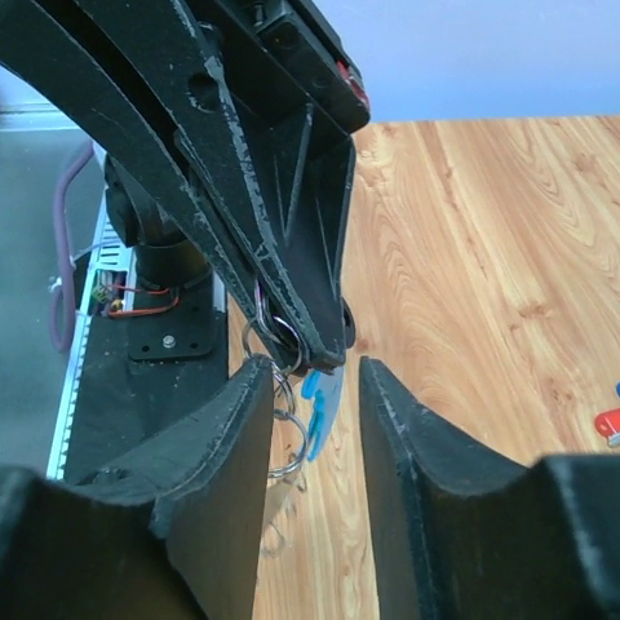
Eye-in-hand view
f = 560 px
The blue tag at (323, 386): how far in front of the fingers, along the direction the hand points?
Roughly 1.3 centimetres.

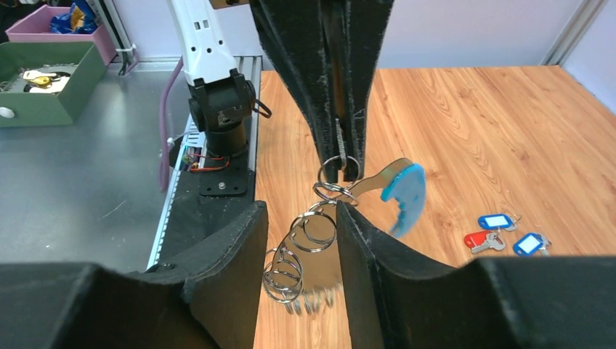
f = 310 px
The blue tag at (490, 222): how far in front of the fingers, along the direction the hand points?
Roughly 14.9 centimetres.

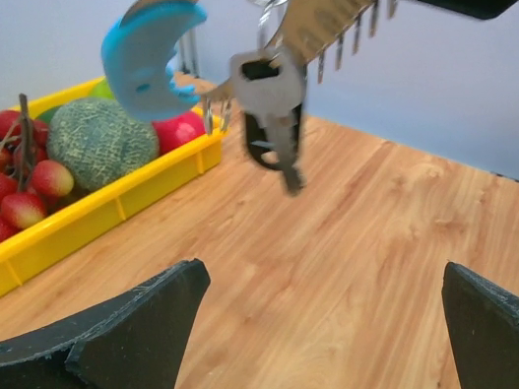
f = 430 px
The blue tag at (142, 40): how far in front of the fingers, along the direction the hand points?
Roughly 6.0 centimetres.

